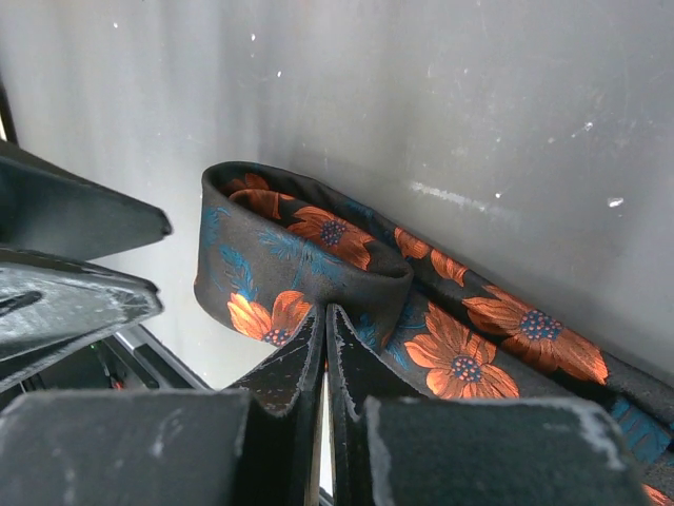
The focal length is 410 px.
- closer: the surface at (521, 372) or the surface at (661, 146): The surface at (661, 146).
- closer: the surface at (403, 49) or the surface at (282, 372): The surface at (282, 372).
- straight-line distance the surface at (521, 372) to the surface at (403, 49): 10.6 cm.
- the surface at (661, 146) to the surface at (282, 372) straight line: 10.1 cm.
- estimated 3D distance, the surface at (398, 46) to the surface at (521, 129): 4.8 cm.
